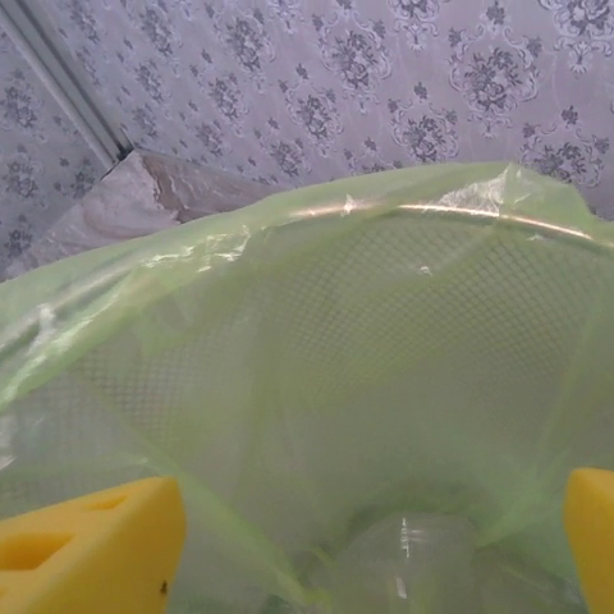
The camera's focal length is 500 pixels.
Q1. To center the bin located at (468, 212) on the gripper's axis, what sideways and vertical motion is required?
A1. 26 millimeters to the right, 38 millimeters up

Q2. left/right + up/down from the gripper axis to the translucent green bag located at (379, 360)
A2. 4 millimeters to the right, 24 millimeters down

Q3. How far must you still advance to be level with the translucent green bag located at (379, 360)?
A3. 89 millimeters

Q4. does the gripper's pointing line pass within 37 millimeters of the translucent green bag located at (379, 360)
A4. yes

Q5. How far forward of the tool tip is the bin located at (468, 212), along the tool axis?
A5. 61 millimeters

